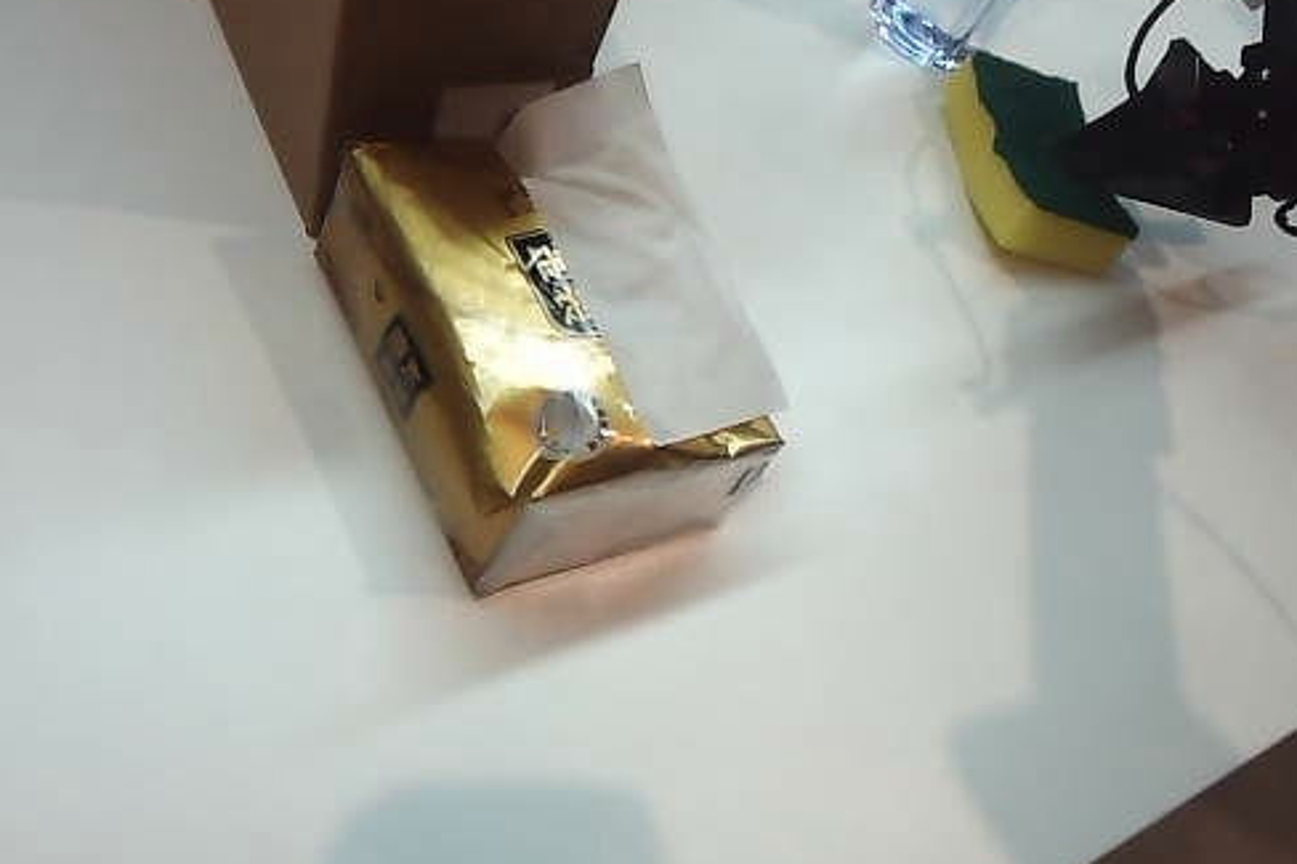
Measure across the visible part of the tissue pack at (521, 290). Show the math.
Physical size ≈ 14.1 cm
Opposite edges: (453, 142), (639, 543)
Apparent size = √((639 − 453)² + (543 − 142)²) = 442 px
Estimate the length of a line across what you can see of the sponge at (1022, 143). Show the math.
Physical size ≈ 11.3 cm
Opposite edges: (984, 55), (1077, 269)
Apparent size = √((1077 − 984)² + (269 − 55)²) = 233 px
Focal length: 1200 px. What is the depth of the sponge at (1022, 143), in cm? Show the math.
Distance from the camera = focal length × physical size / apparent size = 1200 × 11.3 / 233 = 58.2 cm
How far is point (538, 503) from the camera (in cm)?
34.5
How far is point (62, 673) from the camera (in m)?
0.32
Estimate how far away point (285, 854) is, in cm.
32.5
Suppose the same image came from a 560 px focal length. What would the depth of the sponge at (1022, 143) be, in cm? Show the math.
Distance from the camera = focal length × physical size / apparent size = 560 × 11.3 / 233 = 27.2 cm
